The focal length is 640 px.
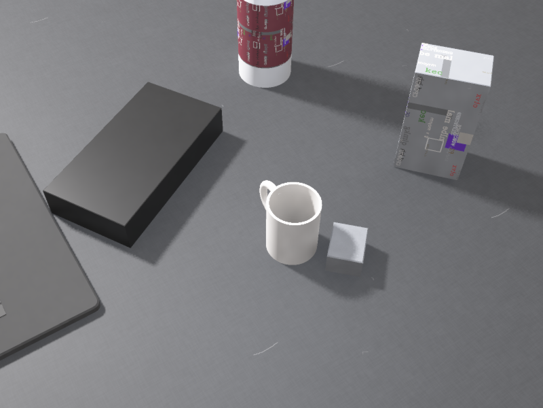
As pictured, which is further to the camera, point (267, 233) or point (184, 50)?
point (184, 50)

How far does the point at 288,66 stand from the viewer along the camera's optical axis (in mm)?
1057

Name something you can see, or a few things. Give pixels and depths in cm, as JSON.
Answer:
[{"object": "mug", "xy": [291, 209], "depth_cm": 85.1}, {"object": "block", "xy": [347, 249], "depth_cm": 81.0}, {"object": "box", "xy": [443, 110], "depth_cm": 84.5}]

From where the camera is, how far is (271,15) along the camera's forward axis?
0.954 m

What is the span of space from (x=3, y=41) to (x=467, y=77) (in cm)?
80.0

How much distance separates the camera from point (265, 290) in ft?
2.658

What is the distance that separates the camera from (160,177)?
0.864 m

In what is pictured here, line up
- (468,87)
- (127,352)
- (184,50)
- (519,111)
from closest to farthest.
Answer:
(127,352)
(468,87)
(519,111)
(184,50)

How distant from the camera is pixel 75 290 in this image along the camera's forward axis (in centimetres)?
79.2

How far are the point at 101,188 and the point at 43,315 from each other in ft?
0.595

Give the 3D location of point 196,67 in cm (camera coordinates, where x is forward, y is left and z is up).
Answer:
(109.0, 12.8, 23.2)

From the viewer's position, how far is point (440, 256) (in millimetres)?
846

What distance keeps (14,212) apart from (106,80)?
0.992 ft

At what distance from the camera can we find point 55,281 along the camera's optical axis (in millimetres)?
800

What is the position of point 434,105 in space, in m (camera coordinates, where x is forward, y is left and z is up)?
(0.843, -0.216, 0.130)

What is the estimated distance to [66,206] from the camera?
847mm

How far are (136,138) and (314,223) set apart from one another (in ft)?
0.986

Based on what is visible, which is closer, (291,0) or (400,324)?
(400,324)
